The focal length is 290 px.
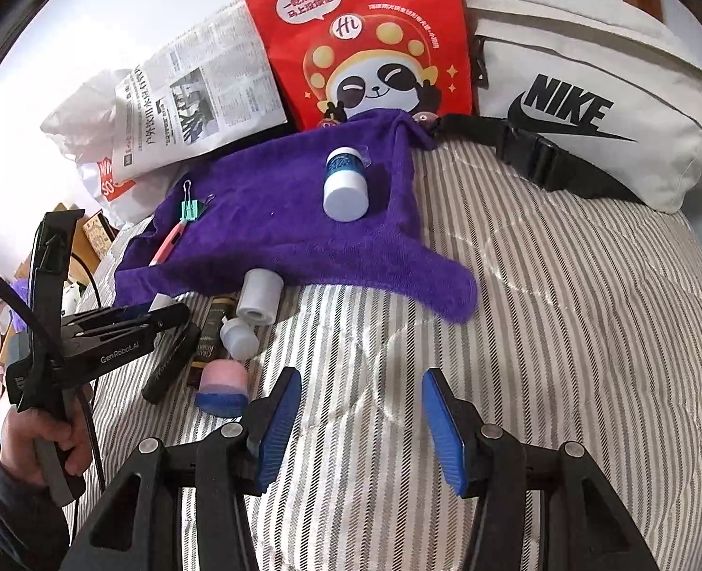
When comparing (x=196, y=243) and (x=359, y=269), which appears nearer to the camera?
(x=359, y=269)

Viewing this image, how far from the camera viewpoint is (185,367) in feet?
0.665

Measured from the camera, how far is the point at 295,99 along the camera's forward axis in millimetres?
305

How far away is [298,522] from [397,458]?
0.066 meters

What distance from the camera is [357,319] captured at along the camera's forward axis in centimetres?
18.4

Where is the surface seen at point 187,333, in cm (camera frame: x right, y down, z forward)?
(-13.3, 3.8, 20.9)

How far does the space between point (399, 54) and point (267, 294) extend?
28.4cm

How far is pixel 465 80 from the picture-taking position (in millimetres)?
254

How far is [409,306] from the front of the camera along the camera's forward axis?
180 mm

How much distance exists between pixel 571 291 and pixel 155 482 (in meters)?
0.226

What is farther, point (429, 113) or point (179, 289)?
point (429, 113)

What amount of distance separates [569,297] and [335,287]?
0.533ft

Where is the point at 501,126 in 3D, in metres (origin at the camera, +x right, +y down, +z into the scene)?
(0.145, -0.158, 0.229)

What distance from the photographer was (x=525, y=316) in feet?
0.505

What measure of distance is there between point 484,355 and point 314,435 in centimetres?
10.6

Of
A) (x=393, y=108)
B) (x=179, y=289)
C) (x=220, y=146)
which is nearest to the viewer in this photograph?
(x=179, y=289)

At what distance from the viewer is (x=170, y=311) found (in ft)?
0.692

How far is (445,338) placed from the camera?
0.530ft

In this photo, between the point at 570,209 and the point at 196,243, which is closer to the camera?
the point at 570,209

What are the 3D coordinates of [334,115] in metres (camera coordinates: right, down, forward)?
(-0.021, -0.208, 0.314)

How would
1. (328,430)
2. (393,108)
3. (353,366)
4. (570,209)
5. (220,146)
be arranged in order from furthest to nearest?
(220,146)
(393,108)
(570,209)
(353,366)
(328,430)

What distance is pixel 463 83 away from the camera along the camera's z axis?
0.257 metres

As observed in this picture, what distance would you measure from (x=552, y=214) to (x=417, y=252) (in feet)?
0.461
